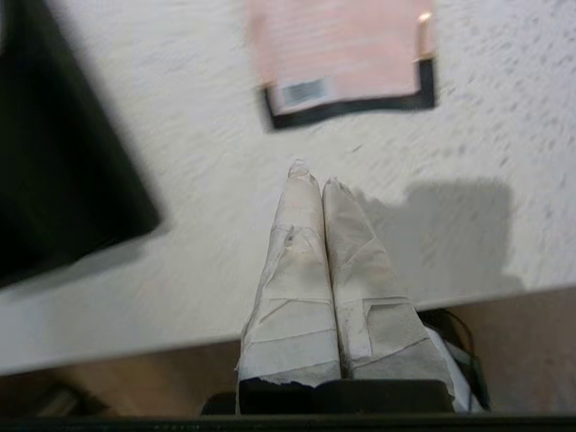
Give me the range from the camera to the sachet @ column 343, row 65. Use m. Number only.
0.176
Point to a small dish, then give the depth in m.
not in view
